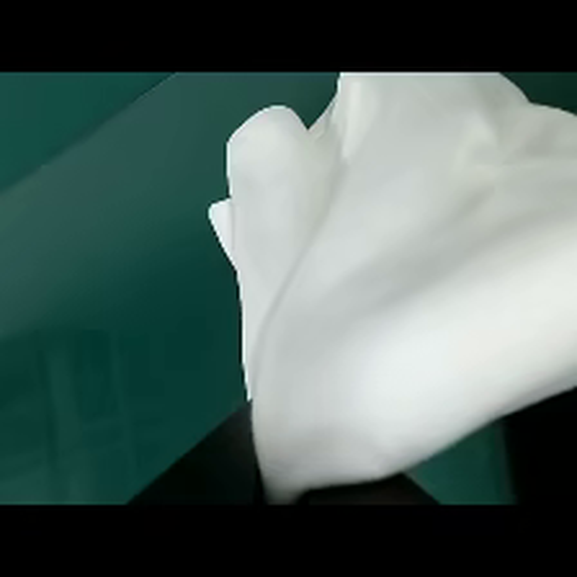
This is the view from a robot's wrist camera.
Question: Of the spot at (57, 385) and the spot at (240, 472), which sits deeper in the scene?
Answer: The spot at (57, 385)

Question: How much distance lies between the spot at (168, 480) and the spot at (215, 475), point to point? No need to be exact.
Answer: Approx. 1 cm

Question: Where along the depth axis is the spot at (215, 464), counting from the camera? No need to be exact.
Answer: Approx. 12 cm

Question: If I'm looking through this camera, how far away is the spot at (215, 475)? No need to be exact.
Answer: Approx. 12 cm

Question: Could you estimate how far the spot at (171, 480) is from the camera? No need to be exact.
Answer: Approx. 11 cm

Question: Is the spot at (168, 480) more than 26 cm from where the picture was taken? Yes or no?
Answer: No

